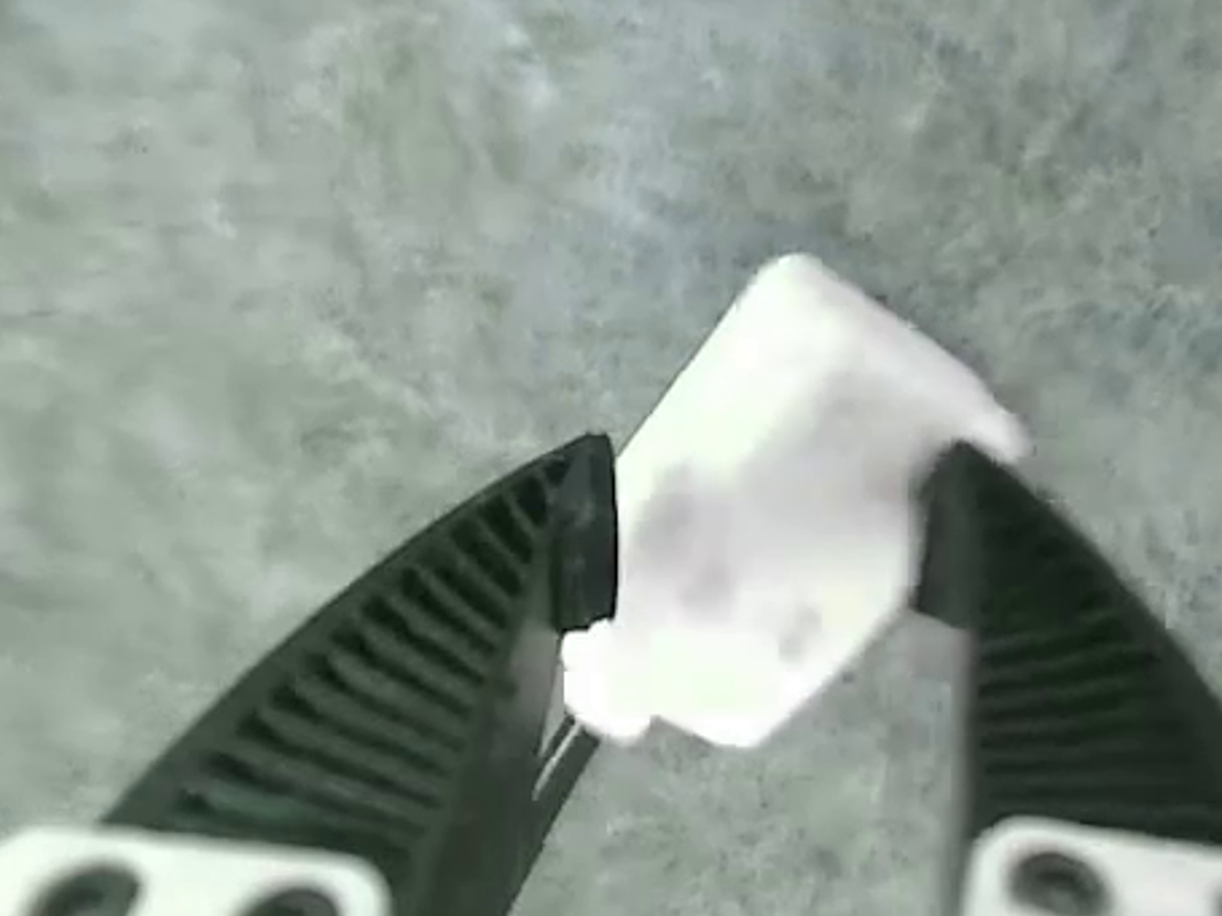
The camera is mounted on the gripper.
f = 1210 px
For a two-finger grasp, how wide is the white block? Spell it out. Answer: four centimetres
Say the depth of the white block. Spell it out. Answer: fourteen centimetres
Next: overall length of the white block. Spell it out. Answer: seven centimetres
